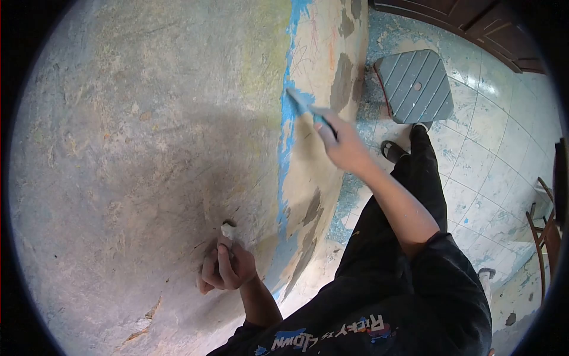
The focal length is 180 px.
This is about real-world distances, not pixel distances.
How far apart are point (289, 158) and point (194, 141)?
26.3 cm

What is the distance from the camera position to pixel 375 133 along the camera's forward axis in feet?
3.374

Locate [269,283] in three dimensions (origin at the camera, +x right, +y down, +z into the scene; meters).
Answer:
(-0.076, 0.385, 0.639)

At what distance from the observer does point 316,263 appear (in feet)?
4.999

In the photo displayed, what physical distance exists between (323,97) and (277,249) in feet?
1.641

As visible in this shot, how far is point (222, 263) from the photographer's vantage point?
0.797 ft

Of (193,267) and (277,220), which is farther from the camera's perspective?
(277,220)

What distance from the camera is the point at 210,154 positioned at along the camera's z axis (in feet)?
0.733

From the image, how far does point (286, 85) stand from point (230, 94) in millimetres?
144

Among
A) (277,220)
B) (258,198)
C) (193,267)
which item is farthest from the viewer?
(277,220)

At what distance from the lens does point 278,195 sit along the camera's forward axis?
44.7cm

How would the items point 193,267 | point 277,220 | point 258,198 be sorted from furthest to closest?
point 277,220, point 258,198, point 193,267

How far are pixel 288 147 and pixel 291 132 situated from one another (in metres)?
0.035

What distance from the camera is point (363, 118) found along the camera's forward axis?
1.023 m

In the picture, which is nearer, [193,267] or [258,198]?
[193,267]

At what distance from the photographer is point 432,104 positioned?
1.462 feet

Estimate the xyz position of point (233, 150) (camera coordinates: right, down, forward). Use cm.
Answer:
(-8.3, -5.0, 26.0)

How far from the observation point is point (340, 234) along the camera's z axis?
1.609 m

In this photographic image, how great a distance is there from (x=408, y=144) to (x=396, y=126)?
0.433 ft

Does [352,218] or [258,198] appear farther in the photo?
[352,218]

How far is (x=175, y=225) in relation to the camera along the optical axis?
7.91 inches

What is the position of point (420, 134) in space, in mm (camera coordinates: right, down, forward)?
(715, -274, 770)

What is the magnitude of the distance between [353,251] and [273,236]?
281 millimetres
